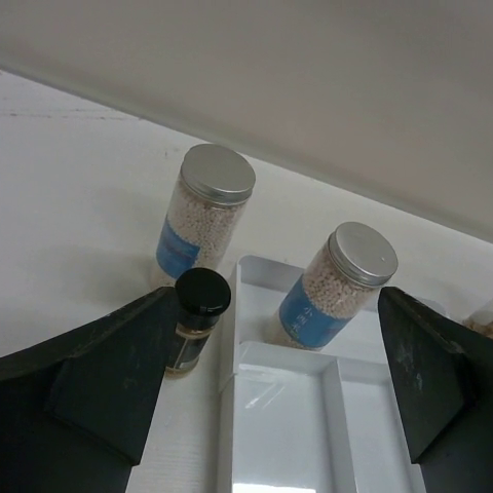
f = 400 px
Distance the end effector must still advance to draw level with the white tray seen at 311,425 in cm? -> ~2.6 centimeters
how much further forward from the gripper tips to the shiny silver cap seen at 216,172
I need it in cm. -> ~15.7 centimeters
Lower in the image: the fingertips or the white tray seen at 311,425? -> the white tray seen at 311,425
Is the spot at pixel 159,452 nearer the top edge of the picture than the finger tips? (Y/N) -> N
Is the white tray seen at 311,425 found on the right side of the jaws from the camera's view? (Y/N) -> Y
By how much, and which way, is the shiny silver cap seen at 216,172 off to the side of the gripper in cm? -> 5.1 centimeters to the left
